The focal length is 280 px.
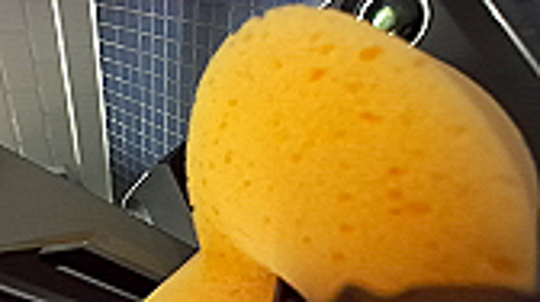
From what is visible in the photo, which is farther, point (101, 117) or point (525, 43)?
point (101, 117)

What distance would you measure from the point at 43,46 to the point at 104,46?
0.154 m

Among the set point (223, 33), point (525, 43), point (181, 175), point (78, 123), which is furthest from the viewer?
point (78, 123)

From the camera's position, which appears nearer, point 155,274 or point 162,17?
point 155,274

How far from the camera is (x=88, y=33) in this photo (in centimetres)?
85.5

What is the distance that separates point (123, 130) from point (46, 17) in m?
0.368

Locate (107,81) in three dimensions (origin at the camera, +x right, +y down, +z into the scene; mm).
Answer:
(-504, -234, 912)

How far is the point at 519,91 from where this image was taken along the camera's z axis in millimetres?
201

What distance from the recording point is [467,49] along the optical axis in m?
0.208

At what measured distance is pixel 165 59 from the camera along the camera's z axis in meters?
0.743

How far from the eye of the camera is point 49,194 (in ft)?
0.717

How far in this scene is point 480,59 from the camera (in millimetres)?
206

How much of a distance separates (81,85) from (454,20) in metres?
1.003

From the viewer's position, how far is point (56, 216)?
0.214 meters

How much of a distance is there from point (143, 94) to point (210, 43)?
308 millimetres

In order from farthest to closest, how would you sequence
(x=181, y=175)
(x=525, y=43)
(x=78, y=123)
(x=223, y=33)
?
(x=78, y=123) → (x=223, y=33) → (x=181, y=175) → (x=525, y=43)

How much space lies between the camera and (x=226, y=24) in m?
0.615

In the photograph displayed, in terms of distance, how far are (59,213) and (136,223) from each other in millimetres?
58

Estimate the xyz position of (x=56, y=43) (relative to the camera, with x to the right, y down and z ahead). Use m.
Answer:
(-0.595, -0.318, 0.804)

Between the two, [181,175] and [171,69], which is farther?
[171,69]

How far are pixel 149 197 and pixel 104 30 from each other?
628mm

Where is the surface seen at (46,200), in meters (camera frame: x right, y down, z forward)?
(-0.166, 0.037, 0.215)

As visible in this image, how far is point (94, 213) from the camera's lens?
0.231 m
